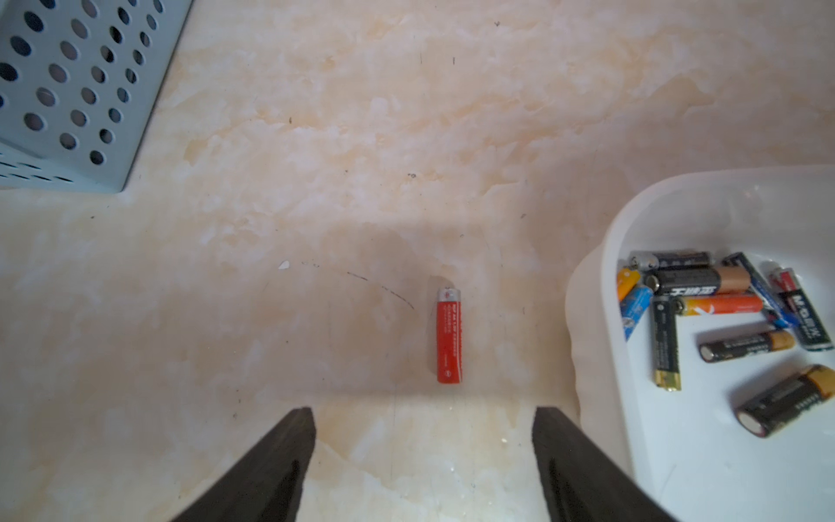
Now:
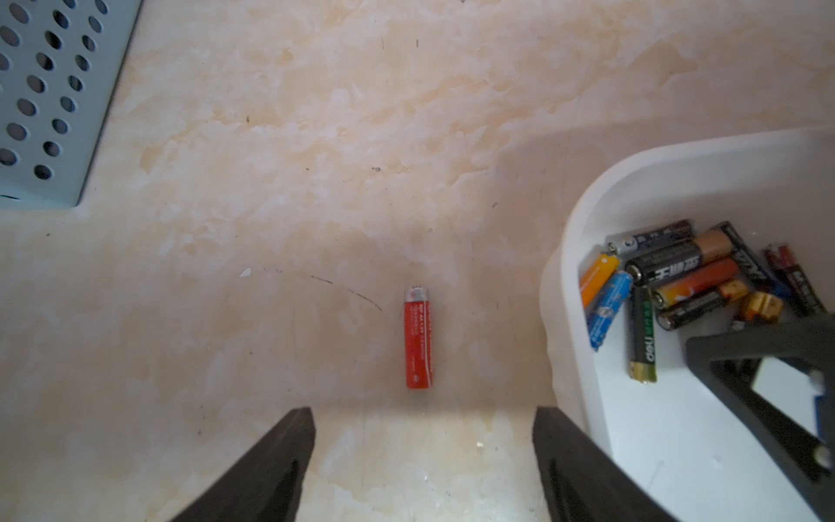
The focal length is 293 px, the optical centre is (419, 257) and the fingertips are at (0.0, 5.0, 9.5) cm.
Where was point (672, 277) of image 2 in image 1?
[688, 295]
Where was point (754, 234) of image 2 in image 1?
[764, 261]
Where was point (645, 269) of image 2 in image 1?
[665, 283]
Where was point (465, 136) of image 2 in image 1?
[496, 150]
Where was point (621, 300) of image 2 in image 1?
[642, 312]
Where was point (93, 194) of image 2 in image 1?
[138, 181]
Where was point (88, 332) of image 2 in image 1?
[128, 314]
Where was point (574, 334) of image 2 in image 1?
[612, 341]
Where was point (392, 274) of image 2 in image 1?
[424, 275]
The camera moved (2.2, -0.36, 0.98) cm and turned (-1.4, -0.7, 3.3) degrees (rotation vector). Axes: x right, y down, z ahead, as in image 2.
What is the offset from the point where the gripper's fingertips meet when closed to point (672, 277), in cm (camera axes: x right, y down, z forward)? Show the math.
In image 1: (688, 295)
Lens distortion: small
Without the rotation = (688, 295) rotated by (1.4, 0.7, -3.3) degrees = (696, 272)
Parallax in x = 696 - 672 = 24 px
Pixels from centre = 696 - 419 = 277 px
Depth = (focal length × move right - pixels from centre × move ahead) / parallax = (293 × 2.2 - 277 × 0.98) / 24 = (644.6 - 271.46) / 24 = 373.14 / 24 = 15.5 cm
Right of the camera = (x - centre x) × depth / focal length = (672 - 419) × 15.5 / 293 = 13.4 cm
Down from the camera = (y - centre y) × depth / focal length = (277 - 257) × 15.5 / 293 = 1.1 cm
From the fingertips = (right, down, depth) - fingertips = (13.4, 1.1, 15.5) - (0.0, 5.0, 9.5) = (13.4, -3.9, 6.0) cm
Is that point where the fingertips would close? no
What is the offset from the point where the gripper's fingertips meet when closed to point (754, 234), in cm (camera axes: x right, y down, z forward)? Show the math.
In image 1: (764, 261)
Lens distortion: small, but non-square pixels can throw off triangulation
Depth ≈ 16.0 cm
Right of the camera = (x - centre x) × depth / focal length = (754 - 419) × 16.0 / 293 = 18.3 cm
Down from the camera = (y - centre y) × depth / focal length = (234 - 257) × 16.0 / 293 = -1.3 cm
From the fingertips = (right, down, depth) - fingertips = (18.3, -1.3, 16.0) - (0.0, 5.0, 9.5) = (18.3, -6.3, 6.5) cm
Is that point where the fingertips would close? no
